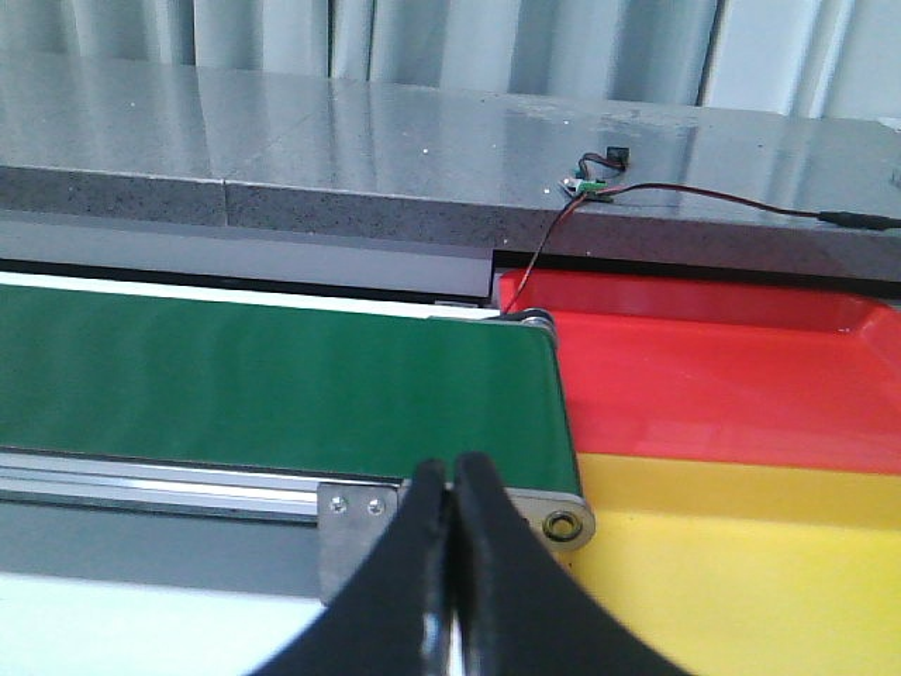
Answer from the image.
### To get to the adjoining yellow plastic tray at pixel x=746, y=569, does the red plastic tray at pixel x=686, y=369 need to travel up or down in the frame?
Down

### Does the green conveyor belt at pixel x=110, y=373 fall inside a 0.2 m radius around the gripper's fingertips? (Y/N)
N

### hey, in this photo is the green conveyor belt at pixel x=110, y=373 on the left or right side of the adjoining yellow plastic tray at pixel x=746, y=569?
Left

### Toward which side of the frame must the green conveyor belt at pixel x=110, y=373 be moved to get to the red plastic tray at pixel x=686, y=369? Say left or right.
Right

### Measured from the camera, is the adjoining yellow plastic tray at pixel x=746, y=569 farther or closer than the red plastic tray at pixel x=686, y=369?
Closer

